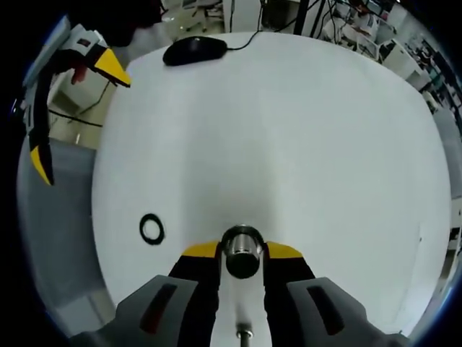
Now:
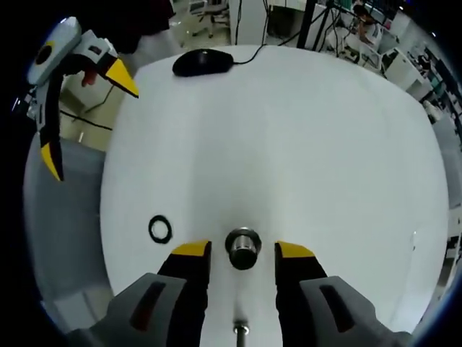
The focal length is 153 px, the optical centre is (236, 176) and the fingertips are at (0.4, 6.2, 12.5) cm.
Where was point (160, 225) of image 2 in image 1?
[151, 225]
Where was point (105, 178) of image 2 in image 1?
[96, 177]
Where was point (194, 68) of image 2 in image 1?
[187, 55]
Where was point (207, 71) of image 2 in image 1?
[200, 58]
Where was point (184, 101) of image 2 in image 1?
[176, 89]
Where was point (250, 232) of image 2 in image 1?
[250, 230]
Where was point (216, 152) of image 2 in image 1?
[210, 142]
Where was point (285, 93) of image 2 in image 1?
[283, 78]
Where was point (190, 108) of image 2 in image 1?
[182, 96]
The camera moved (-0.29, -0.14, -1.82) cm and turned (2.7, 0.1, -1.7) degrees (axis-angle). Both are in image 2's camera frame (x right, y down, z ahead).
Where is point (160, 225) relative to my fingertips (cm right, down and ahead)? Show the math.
In image 1: (151, 225)
Lens distortion: too large to triangulate
Estimated depth ≈ 16.1 cm
Right of the camera ≈ -9.1 cm
Down from the camera ≈ 5.8 cm
From the fingertips = (right, down, depth) − fingertips = (-9.1, 5.8, 16.1) − (0.4, 6.2, 12.5) = (-9.5, -0.4, 3.6) cm
Between the fingers? no
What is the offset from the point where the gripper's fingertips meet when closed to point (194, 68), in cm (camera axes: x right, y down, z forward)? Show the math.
In image 1: (187, 55)
Lens distortion: too large to triangulate
Estimated depth ≈ 20.4 cm
Right of the camera ≈ -7.0 cm
Down from the camera ≈ -18.3 cm
From the fingertips = (right, down, depth) − fingertips = (-7.0, -18.3, 20.4) − (0.4, 6.2, 12.5) = (-7.4, -24.5, 7.9) cm
Between the fingers? no
